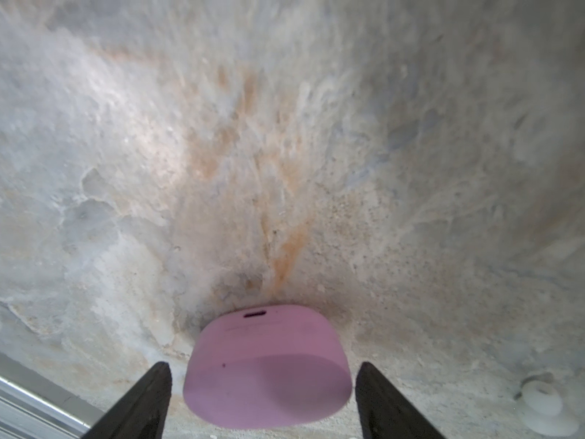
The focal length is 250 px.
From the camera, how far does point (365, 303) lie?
0.330 ft

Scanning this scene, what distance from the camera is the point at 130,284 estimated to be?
3.42 inches

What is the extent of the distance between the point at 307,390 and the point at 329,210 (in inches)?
2.23

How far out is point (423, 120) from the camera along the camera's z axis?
0.243 feet

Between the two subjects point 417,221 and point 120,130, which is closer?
point 120,130

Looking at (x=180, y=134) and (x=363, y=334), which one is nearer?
(x=180, y=134)

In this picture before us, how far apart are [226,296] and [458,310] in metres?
0.09

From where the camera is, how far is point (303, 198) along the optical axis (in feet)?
0.26

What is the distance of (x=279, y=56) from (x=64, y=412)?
190 millimetres

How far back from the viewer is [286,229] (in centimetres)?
8.4

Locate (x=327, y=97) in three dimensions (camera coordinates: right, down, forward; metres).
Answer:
(0.009, -0.030, 0.069)

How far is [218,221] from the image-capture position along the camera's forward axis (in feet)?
0.26

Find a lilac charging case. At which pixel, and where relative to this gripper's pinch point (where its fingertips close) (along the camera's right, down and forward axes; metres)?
[262, 334], offset (0.002, -0.019, -0.011)

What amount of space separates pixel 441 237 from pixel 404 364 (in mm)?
63

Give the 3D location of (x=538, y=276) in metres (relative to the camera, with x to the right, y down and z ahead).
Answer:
(0.088, 0.019, 0.102)

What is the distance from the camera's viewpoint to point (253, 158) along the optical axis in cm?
7.3

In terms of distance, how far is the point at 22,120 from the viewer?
0.200ft

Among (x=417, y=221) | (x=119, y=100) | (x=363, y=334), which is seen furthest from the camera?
(x=363, y=334)
